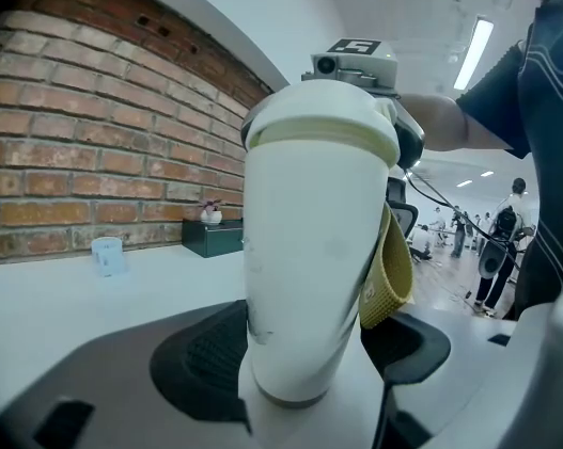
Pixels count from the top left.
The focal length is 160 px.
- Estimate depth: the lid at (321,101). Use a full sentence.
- From the viewpoint of this photo, the lid at (321,101) is 46 mm away.
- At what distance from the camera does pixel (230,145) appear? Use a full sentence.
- Pixel (230,145) appears at a camera distance of 551 mm.
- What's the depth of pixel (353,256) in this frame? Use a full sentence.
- The distance between the lens and pixel (353,256) is 55 mm.
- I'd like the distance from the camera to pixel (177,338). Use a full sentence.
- Pixel (177,338) lies at roughly 47 mm from the camera.
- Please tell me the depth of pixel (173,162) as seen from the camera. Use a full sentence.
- In this image, the depth of pixel (173,162) is roughly 403 mm.
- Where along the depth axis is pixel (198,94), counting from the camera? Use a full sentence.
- From the viewpoint of this photo, pixel (198,94) is 400 mm away.
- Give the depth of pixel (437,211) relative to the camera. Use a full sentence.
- In camera coordinates, pixel (437,211) has a depth of 2997 mm.
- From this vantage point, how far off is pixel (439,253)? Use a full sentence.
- Along the camera's viewing axis, pixel (439,253) is 2990 mm out.
